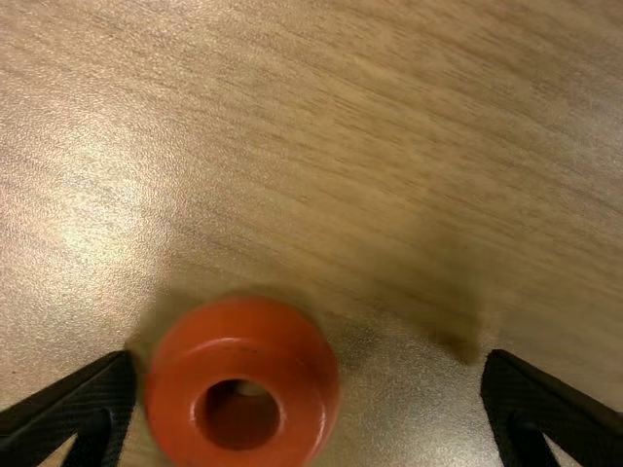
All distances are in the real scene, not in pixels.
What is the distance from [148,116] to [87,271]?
40 mm

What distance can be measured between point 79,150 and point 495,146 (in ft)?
0.308

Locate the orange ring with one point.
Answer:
(310, 390)

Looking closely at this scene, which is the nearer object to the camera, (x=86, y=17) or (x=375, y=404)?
(x=86, y=17)

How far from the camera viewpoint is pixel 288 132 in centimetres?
8.4

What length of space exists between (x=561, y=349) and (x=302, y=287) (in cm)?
7.1

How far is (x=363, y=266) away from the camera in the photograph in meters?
0.091

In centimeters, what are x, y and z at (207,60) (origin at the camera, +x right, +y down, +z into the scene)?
(-2.1, -3.7, 8.0)

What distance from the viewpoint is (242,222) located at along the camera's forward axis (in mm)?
88

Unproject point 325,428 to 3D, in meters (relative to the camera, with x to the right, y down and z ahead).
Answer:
(0.004, 0.041, 0.080)

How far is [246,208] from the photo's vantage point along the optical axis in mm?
87

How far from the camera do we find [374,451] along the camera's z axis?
104 millimetres

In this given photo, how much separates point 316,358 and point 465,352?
0.143 feet

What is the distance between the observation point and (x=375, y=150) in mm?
85

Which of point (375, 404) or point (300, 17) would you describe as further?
point (375, 404)

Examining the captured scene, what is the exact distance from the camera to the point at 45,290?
0.296 feet

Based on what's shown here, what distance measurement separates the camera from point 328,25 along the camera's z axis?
0.259ft
